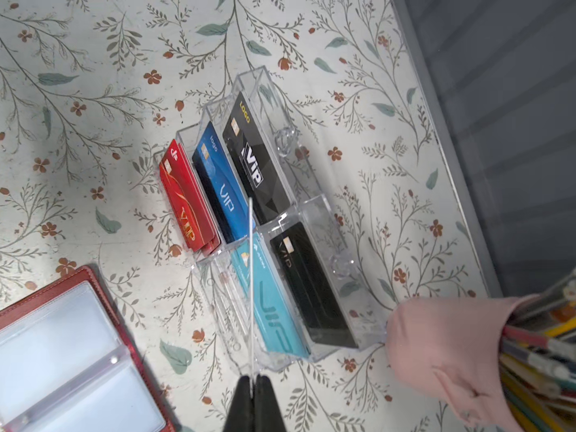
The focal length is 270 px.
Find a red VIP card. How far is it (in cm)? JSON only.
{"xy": [176, 174], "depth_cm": 23.8}
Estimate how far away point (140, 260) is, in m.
0.254
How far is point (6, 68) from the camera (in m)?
0.261
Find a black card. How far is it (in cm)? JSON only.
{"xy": [255, 167], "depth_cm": 20.7}
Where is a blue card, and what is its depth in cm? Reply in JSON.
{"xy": [211, 166], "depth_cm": 22.5}
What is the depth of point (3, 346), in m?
0.212
